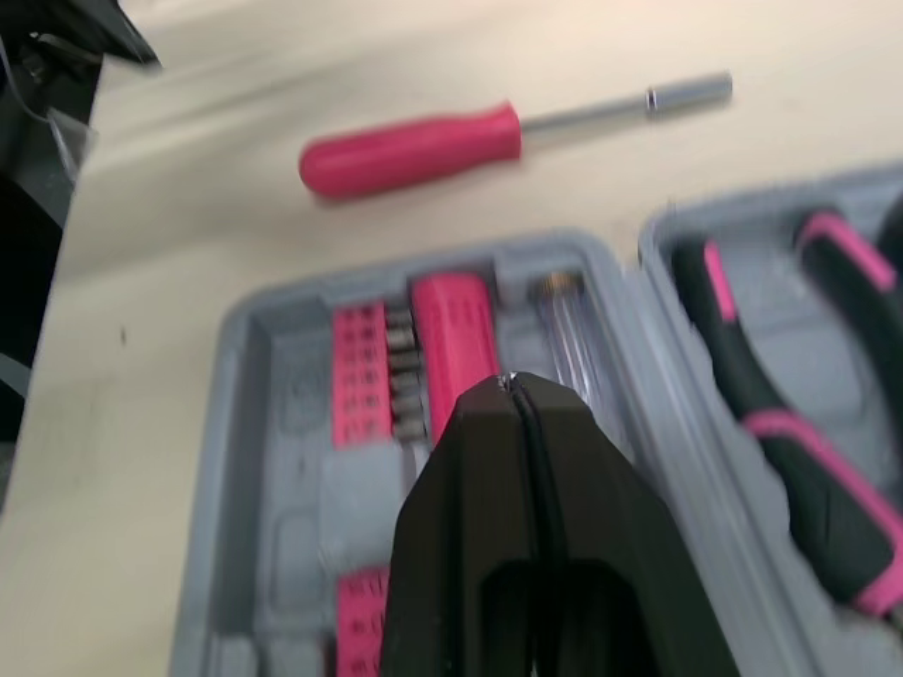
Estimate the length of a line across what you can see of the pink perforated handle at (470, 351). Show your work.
Physical size ~ 2.0 cm
Edges: (424, 359), (496, 348)
Apparent size = sqrt((496 - 424)**2 + (359 - 348)**2) = 73 px
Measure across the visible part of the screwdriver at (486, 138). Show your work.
Physical size ~ 18.0 cm
Edges: (301, 174), (730, 92)
Apparent size = sqrt((730 - 301)**2 + (174 - 92)**2) = 437 px
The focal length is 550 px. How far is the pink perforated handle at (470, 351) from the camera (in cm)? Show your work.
Distance = focal length * physical size / apparent size = 550 * 2.0 / 73 = 15.1 cm
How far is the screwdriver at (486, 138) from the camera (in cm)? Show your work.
Distance = focal length * physical size / apparent size = 550 * 18.0 / 437 = 22.7 cm
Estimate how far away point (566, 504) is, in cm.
6.1
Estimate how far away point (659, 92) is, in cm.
22.2
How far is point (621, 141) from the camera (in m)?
0.219
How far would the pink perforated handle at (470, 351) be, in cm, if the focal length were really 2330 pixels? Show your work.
Distance = focal length * physical size / apparent size = 2330 * 2.0 / 73 = 63.8 cm
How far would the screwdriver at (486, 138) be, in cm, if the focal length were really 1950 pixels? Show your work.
Distance = focal length * physical size / apparent size = 1950 * 18.0 / 437 = 80.3 cm
